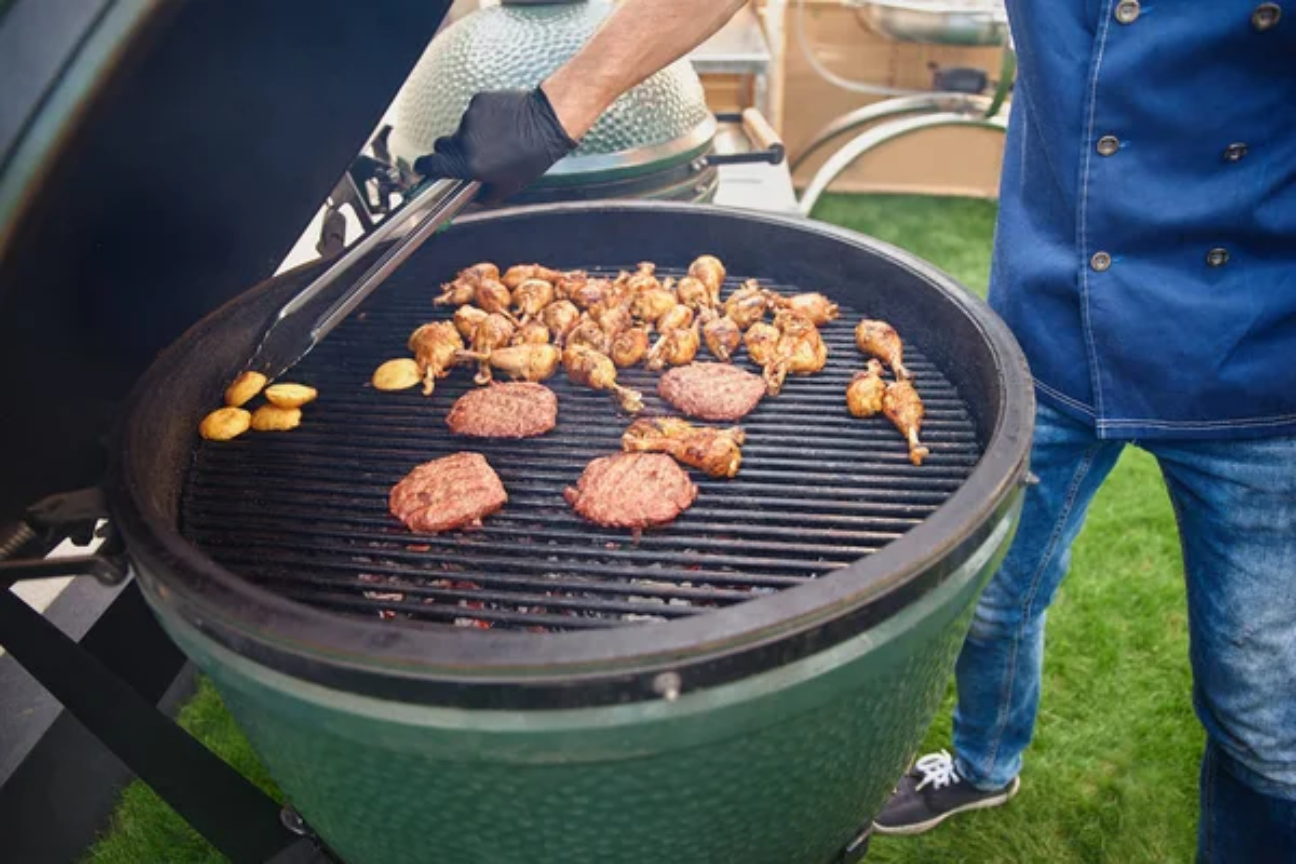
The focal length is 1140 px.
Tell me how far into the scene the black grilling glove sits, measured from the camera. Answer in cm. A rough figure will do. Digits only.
115
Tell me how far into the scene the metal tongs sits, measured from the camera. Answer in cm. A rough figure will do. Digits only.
112
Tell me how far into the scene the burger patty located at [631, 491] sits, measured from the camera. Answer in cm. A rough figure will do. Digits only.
102
